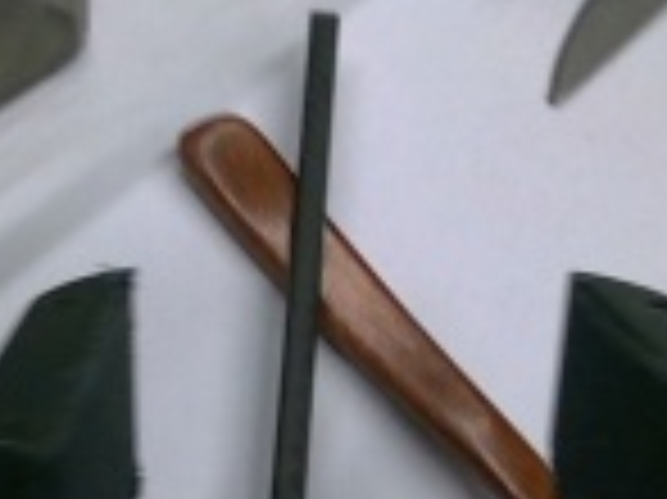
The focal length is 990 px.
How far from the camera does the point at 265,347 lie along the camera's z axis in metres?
0.170

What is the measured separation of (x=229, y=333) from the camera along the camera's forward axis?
0.559 ft

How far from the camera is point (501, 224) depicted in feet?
0.646

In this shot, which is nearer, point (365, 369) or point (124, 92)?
point (365, 369)

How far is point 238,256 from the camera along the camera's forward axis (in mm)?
180

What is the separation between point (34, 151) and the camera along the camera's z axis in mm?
185

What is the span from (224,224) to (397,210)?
0.034 metres

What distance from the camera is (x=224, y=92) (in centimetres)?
20.4

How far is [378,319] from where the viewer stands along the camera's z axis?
0.558 feet

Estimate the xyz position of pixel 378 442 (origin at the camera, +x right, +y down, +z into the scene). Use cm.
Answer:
(0.7, 3.2, 16.3)

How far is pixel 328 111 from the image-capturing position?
197 mm

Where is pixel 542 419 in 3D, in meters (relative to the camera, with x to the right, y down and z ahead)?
(0.036, 0.030, 0.173)

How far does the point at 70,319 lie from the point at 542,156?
0.459ft

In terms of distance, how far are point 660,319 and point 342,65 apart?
0.441ft

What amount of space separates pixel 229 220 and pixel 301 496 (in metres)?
0.054

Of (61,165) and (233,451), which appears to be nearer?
(233,451)

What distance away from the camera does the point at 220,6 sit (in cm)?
21.9

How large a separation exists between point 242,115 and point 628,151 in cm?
8.3

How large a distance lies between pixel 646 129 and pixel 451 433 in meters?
0.097

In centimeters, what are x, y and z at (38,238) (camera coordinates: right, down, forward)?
(-5.3, -0.2, 17.4)
